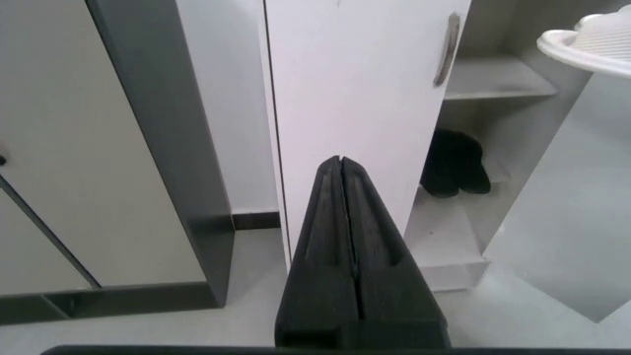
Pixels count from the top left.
<question>Determine whether the spot at (627, 136) or the spot at (150, 296) is closer to the camera. Reply in plain English.</question>
<answer>The spot at (627, 136), by the look of it.</answer>
<question>Find the distance between the spot at (501, 167) and the camera. Reply in plain English.</question>
<answer>Looks like 709 millimeters.</answer>
<question>Would the spot at (259, 205) be more than 440 millimeters from the camera in this shot? (yes/no)</question>
<answer>yes</answer>
